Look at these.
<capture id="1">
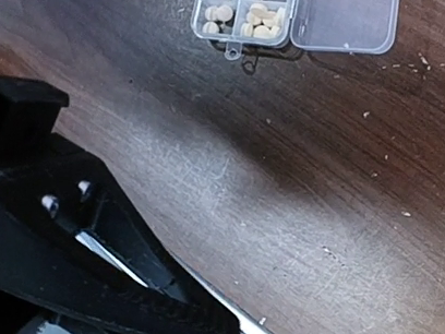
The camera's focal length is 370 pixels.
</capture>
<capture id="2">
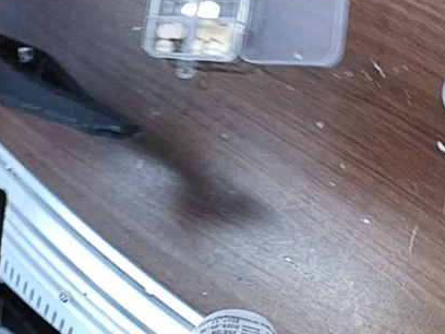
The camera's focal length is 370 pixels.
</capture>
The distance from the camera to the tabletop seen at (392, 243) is 0.21 m.
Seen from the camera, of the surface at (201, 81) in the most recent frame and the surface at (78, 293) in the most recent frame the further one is the surface at (78, 293) in the most recent frame.
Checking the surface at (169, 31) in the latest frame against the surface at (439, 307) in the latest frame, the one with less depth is the surface at (439, 307) in the latest frame.
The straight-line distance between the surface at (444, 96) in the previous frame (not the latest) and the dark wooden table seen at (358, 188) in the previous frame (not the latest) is 0.08 m.
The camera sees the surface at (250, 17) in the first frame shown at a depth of 0.23 m.
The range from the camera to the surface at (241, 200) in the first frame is 0.24 m.
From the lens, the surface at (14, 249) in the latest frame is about 0.32 m away.
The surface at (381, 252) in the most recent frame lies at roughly 0.21 m from the camera.
